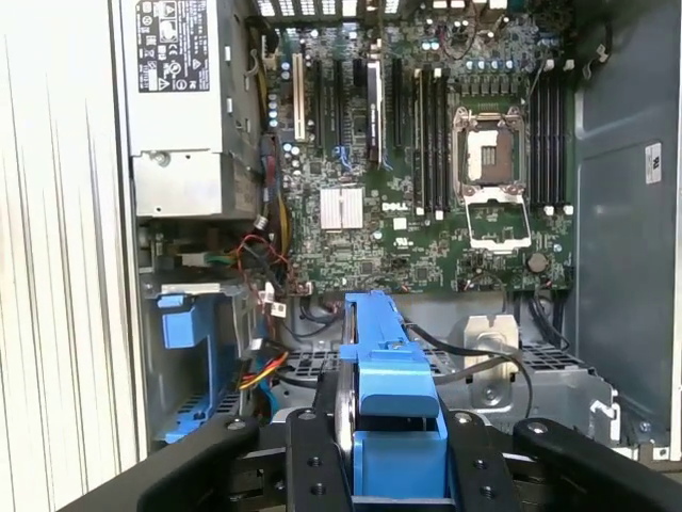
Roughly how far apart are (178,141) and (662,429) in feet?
1.396

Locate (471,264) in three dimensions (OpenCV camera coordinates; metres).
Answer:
(0.141, 0.002, 0.452)

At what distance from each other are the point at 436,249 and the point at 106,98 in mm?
326

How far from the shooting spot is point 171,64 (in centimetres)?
29.4

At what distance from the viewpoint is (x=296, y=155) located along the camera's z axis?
17.41 inches

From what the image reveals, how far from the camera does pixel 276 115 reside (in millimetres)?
438

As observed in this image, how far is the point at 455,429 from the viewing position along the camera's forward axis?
0.104 m

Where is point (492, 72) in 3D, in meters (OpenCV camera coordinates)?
(0.159, -0.199, 0.438)

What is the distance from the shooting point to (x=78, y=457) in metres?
0.480

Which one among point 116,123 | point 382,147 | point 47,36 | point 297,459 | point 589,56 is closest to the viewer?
point 297,459

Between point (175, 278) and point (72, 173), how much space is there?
244 millimetres

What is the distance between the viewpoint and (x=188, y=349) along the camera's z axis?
1.283 feet

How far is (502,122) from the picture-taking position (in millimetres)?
441

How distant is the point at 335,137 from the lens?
443mm

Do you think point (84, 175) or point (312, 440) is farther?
point (84, 175)

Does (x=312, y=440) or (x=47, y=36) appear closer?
(x=312, y=440)

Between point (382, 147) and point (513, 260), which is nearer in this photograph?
point (382, 147)

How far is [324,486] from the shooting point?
8.0 centimetres

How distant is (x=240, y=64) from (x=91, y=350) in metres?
0.356

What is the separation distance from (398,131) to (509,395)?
10.87 inches

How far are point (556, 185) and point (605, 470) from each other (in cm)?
41.6

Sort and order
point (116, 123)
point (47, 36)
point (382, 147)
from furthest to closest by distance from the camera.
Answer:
point (47, 36), point (382, 147), point (116, 123)

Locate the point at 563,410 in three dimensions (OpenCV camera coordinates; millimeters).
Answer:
(202, 134, 378)
